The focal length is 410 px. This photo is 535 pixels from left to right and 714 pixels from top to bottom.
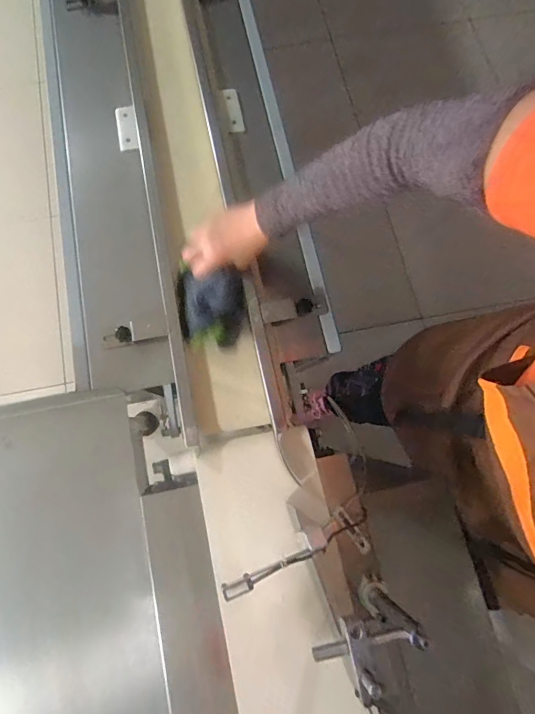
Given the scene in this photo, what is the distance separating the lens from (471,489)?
724 mm

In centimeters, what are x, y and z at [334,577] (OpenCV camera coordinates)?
(7.4, 26.1, 56.1)

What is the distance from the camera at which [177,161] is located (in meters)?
0.650

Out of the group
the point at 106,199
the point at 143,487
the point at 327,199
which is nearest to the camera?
the point at 327,199

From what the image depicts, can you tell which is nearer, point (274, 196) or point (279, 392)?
point (274, 196)

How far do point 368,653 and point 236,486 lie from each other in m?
0.223

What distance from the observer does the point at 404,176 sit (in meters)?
0.401

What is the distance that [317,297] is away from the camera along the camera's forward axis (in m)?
0.647

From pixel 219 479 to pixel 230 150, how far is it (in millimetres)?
522

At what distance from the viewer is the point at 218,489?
0.593 meters

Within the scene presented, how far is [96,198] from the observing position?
0.745 m

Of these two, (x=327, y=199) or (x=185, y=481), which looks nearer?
(x=327, y=199)

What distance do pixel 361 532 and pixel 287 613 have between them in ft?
0.454

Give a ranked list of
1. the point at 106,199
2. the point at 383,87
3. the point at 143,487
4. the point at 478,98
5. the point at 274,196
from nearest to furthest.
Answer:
the point at 478,98, the point at 274,196, the point at 143,487, the point at 106,199, the point at 383,87

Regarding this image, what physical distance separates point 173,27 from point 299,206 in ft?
1.607

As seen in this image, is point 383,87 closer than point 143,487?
No

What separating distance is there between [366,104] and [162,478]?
51.56 inches

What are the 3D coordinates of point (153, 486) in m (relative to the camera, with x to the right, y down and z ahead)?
(-0.162, 0.173, 0.579)

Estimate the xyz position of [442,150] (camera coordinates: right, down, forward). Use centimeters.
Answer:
(14.1, -17.1, 34.1)

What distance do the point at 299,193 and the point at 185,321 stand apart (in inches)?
9.52

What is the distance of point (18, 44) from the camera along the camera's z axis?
5.469 ft

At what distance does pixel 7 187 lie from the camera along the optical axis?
1288mm

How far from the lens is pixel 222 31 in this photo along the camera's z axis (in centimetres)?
70.5
